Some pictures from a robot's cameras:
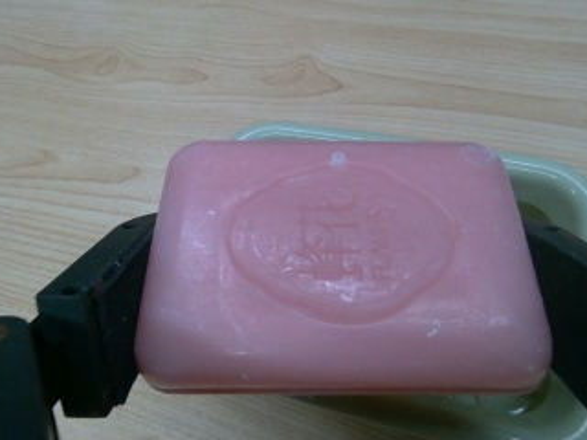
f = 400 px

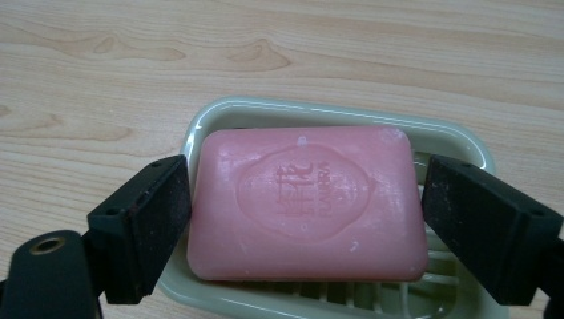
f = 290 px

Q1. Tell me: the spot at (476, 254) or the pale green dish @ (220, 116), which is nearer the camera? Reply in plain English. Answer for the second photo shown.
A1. It looks like the spot at (476, 254) is nearer.

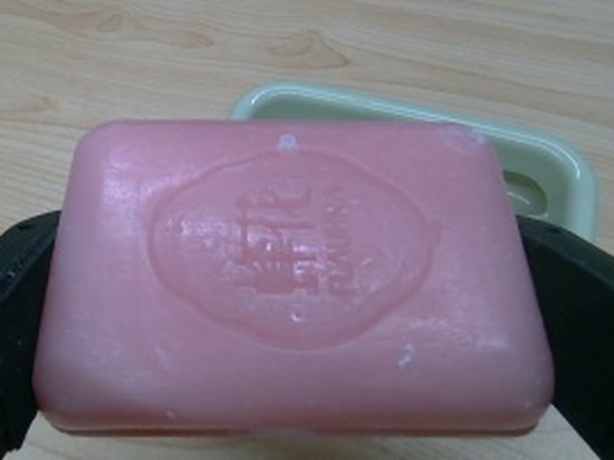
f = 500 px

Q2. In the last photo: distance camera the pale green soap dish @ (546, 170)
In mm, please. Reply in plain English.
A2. I'd say 175 mm.

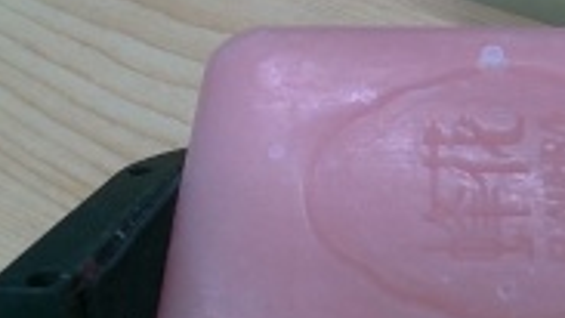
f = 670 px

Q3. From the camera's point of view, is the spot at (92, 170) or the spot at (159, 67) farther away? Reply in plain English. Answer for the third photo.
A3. My answer is the spot at (159, 67).

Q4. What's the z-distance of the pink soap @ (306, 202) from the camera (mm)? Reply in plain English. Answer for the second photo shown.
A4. Looks like 82 mm.

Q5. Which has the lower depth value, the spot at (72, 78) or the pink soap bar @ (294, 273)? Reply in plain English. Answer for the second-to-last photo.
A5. Should be the pink soap bar @ (294, 273).

